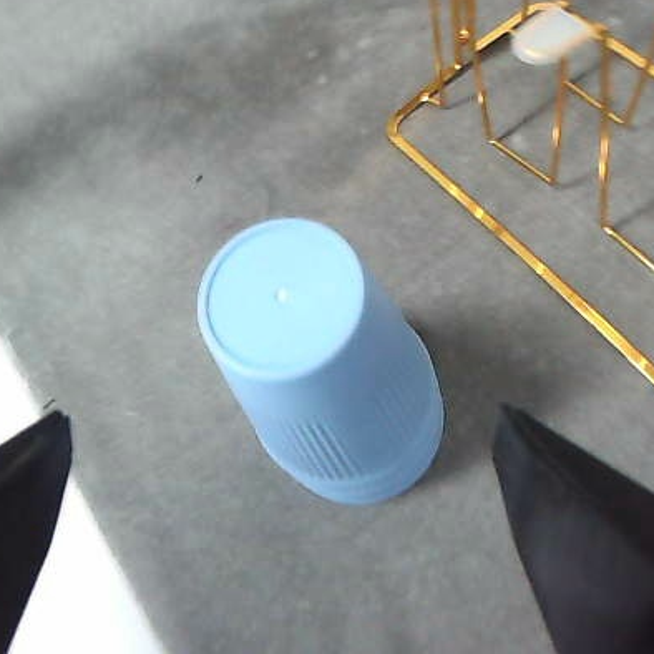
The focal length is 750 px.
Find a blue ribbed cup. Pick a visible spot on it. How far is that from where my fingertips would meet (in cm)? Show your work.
Where the fingertips would meet: at (288, 433), depth ~ 12.3 cm
Blue ribbed cup: at (326, 367), depth ~ 23.4 cm
Ahead = object depth - fingertip depth = 23.4 - 12.3 = 11.1 cm
Right of the fingertips ~ 1.3 cm
Down from the fingertips ~ 0.6 cm
Total distance = sqrt(ahead**2 + right**2 + down**2) = sqrt(11.1**2 + 1.3**2 + 0.6**2) = 11.2 cm
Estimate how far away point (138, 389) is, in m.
0.407
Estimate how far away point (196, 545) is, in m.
0.360
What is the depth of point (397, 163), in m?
0.429
